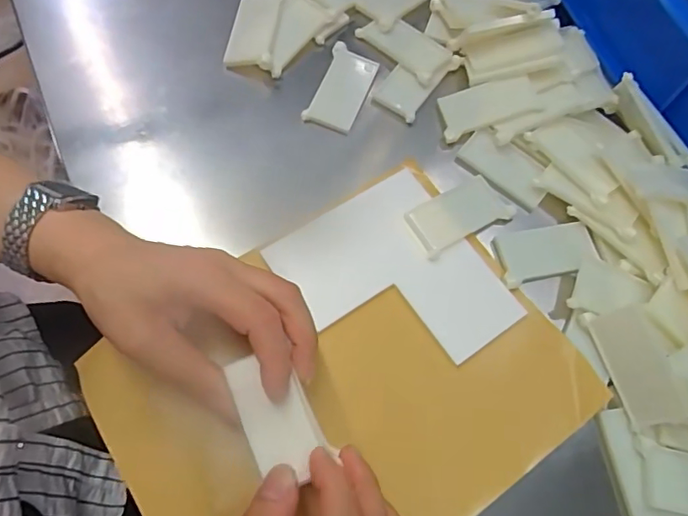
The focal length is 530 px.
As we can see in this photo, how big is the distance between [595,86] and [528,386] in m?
0.24

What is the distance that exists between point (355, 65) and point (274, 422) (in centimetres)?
27.5

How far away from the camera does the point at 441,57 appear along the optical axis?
42.0 cm

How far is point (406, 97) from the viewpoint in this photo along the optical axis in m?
0.41

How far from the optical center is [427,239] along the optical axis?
361mm

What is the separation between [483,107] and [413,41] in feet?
0.27

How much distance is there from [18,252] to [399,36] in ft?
1.05

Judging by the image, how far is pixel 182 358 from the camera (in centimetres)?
27.6

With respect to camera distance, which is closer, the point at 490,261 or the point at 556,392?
the point at 556,392

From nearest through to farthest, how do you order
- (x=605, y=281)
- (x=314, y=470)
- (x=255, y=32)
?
(x=314, y=470), (x=605, y=281), (x=255, y=32)

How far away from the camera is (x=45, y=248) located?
0.29 meters

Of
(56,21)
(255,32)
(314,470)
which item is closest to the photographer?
(314,470)

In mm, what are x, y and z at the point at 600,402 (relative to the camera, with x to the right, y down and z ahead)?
(159, 89, 328)

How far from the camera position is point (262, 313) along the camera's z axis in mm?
264

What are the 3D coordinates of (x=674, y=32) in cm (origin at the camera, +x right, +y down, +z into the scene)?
(22.7, -15.5, 36.4)

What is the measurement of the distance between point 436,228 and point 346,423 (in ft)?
0.47

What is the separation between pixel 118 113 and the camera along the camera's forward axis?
0.68m

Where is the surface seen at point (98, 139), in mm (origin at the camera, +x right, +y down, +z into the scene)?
(-318, -154, 690)

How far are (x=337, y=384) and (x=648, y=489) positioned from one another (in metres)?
0.19

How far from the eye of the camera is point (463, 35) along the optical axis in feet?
1.39

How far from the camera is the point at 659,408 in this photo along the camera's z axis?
12.43 inches

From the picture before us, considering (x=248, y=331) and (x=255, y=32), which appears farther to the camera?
(x=255, y=32)

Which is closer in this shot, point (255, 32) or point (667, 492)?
point (667, 492)
